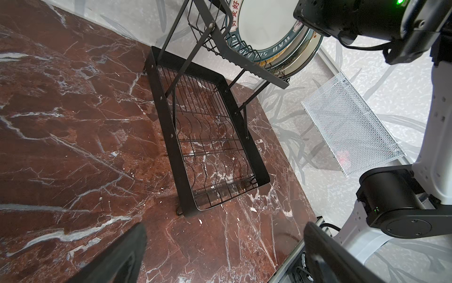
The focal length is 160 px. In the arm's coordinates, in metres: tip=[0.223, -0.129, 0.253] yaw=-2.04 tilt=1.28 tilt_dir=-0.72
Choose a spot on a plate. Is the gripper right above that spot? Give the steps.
Plate: pixel (309, 52)
Spot straight below the gripper: (122, 265)
Error right in the picture ~ 0.176 m
Error up in the picture ~ 0.351 m
Picture right, in the arm's axes = (cos(yaw), sin(yaw)) = (cos(-2.04), sin(-2.04)) = (-0.452, -0.892)
Picture up, in the arm's axes = (-sin(yaw), cos(yaw)) = (0.892, -0.452)
Move = error right * picture right + error up * picture up = 0.176 * (-0.452, -0.892) + 0.351 * (0.892, -0.452) = (0.234, -0.316) m
New position = tip + move = (0.223, -0.129) + (0.234, -0.316) = (0.457, -0.445) m
Distance to move = sqrt(0.234**2 + (-0.316)**2) = 0.393 m
Lined up (within 0.02 m)? 0.393 >= 0.02, so no
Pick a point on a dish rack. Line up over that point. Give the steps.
Dish rack: pixel (219, 168)
Spot straight below the gripper: (122, 265)
Error right in the picture ~ 0.175 m
Error up in the picture ~ 0.224 m
Picture right, in the arm's axes = (cos(yaw), sin(yaw)) = (cos(-2.04), sin(-2.04)) = (-0.452, -0.892)
Picture up, in the arm's axes = (-sin(yaw), cos(yaw)) = (0.892, -0.452)
Move = error right * picture right + error up * picture up = 0.175 * (-0.452, -0.892) + 0.224 * (0.892, -0.452) = (0.121, -0.257) m
New position = tip + move = (0.223, -0.129) + (0.121, -0.257) = (0.344, -0.386) m
Distance to move = sqrt(0.121**2 + (-0.257)**2) = 0.284 m
Lined up before the move (within 0.02 m)? 0.284 >= 0.02, so no
